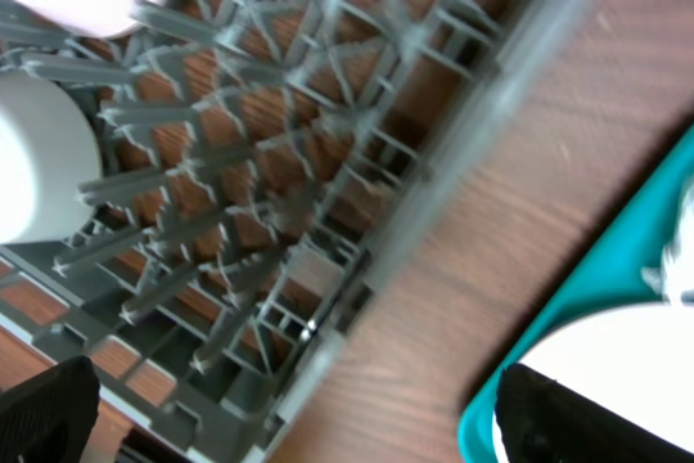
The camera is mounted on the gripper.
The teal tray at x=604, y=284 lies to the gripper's right.
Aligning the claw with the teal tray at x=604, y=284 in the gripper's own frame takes 0.191 m right and 0.071 m down.
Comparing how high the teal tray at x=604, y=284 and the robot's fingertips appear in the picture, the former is higher.
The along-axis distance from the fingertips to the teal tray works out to 0.148 m.
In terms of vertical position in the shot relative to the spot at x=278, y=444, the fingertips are further up.
